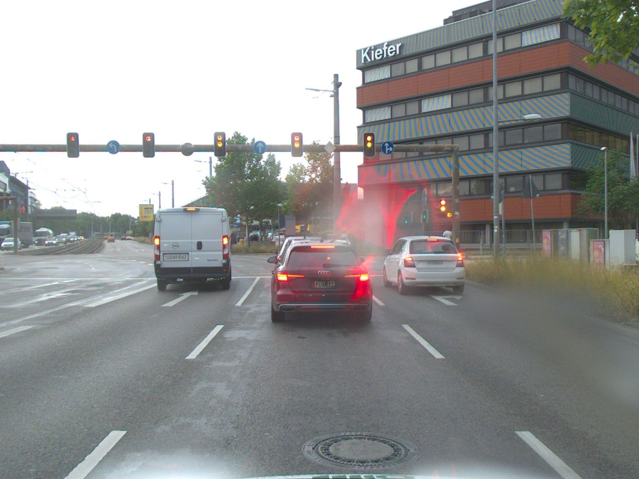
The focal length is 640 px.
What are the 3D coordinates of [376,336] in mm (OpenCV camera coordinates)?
(869, 1424, 9902)

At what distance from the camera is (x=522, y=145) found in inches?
2179

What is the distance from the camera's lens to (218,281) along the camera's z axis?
18.6 meters

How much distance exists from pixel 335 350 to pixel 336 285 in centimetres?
222

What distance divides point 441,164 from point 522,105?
9339 millimetres

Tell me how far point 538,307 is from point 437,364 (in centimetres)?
679

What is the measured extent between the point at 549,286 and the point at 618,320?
13.2 ft

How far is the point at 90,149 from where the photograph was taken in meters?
28.6

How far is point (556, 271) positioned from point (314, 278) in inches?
289

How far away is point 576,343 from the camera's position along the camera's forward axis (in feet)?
29.4

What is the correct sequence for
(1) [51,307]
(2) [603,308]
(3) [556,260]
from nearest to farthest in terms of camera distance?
1. (2) [603,308]
2. (1) [51,307]
3. (3) [556,260]

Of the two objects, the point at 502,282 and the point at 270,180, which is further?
the point at 270,180

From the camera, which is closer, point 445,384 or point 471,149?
point 445,384

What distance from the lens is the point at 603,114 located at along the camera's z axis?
189 ft

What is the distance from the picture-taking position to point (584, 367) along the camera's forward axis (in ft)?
24.4

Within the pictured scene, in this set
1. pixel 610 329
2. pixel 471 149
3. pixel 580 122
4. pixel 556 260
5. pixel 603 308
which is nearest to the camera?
pixel 610 329

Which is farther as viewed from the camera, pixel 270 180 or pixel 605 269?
pixel 270 180

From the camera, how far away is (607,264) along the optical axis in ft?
58.2

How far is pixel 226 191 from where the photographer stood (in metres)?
61.0

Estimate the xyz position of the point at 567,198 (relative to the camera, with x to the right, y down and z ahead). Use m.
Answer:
(20.36, -3.17, 52.53)

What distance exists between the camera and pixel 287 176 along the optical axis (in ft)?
173

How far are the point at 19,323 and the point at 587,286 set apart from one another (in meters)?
10.8

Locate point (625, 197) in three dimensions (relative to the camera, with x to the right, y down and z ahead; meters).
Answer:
(23.02, -3.00, 48.21)
